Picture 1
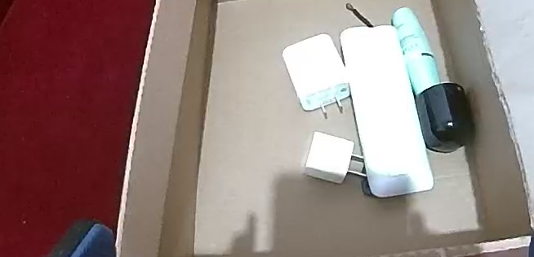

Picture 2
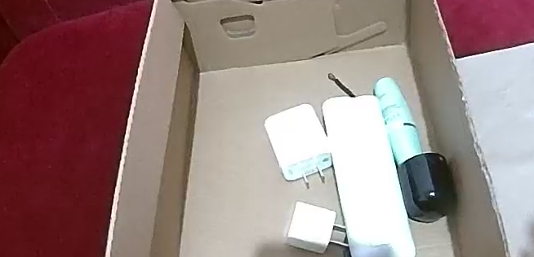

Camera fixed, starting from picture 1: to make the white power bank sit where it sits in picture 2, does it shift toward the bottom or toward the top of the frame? Toward the bottom.
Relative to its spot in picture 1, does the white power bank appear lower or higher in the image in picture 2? Lower.
